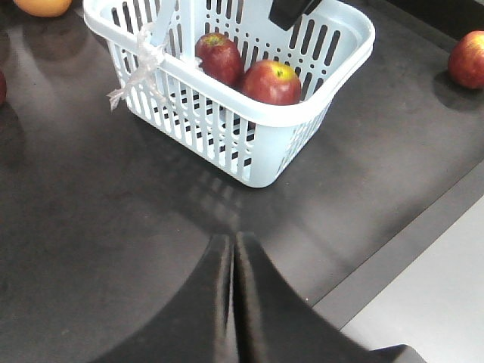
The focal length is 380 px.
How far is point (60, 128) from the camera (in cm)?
47.7
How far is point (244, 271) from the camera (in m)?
0.09
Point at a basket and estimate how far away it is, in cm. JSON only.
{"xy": [255, 147], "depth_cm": 36.5}
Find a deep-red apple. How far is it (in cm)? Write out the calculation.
Position in the image: (466, 60)
Endpoints: (465, 35), (465, 87)
Size in pixels = 87 - 35 = 52 px
Physical size ~ 7.4 cm
Distance from the camera = focal length * physical size / size in pixels = 380 * 7.4 / 52 = 54.1 cm
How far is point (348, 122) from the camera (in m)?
0.51
